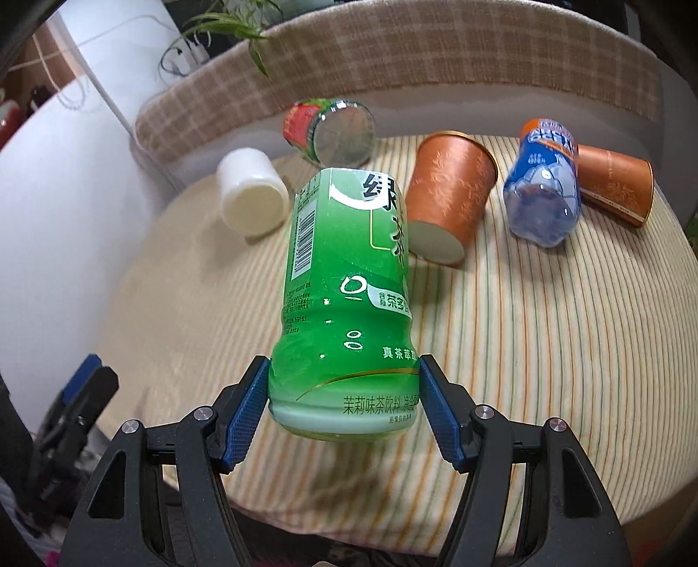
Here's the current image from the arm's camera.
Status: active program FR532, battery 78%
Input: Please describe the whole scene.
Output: A two-fingered gripper is holding a green bottle with Chinese writing over a surface covered in striped cloth. Behind it are a white container, a red and green container, two orange-brown cups and a bottle with a blue label. A plaid fabric edge curves around the back, with green leaves hanging over it.
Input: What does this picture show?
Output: A black gripper with blue pads holds a green bottle above a striped cloth where other drink containers are placed.
Input: If you measured from the camera, would the point at (333, 267) or the point at (148, 332) be closer?
Output: the point at (333, 267)
Input: What's the distance to the point at (438, 469) from the camera position (cm)?
Output: 12.4 centimeters
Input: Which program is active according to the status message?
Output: FR532
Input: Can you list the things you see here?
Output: Bottles, cups, a can or jar, striped cloth, plaid fabric, a plant, gripper
